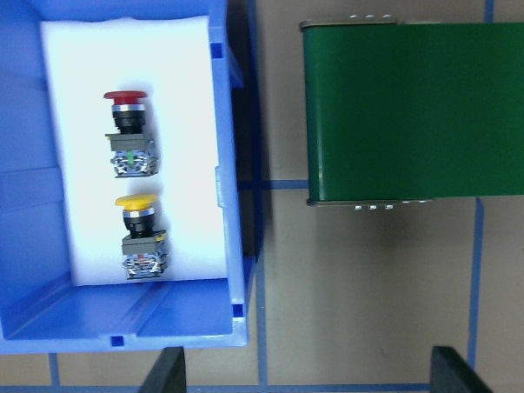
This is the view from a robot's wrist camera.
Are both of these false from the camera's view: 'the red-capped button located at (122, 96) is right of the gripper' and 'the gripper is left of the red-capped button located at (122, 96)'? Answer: yes
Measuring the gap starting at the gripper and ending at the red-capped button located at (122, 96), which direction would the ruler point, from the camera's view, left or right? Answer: left
